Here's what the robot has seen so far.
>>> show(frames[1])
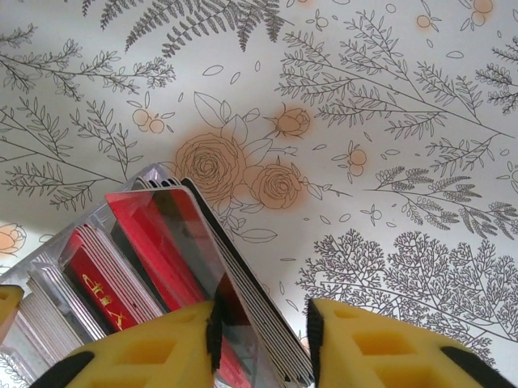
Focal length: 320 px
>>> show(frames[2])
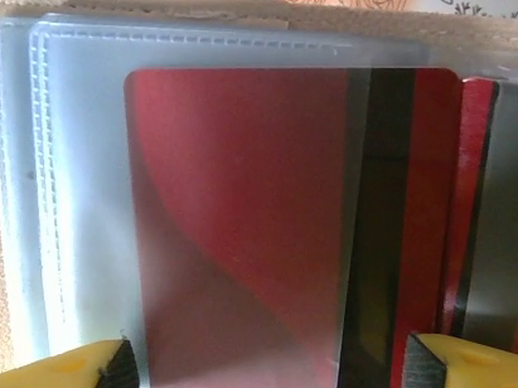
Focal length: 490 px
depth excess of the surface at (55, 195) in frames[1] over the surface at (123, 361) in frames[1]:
11.4 cm
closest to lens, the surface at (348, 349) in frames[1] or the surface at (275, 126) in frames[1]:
The surface at (348, 349) in frames[1]
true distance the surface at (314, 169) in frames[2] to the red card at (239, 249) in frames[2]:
1.8 cm
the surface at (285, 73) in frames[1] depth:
18.9 cm
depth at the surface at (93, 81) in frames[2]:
7.8 cm
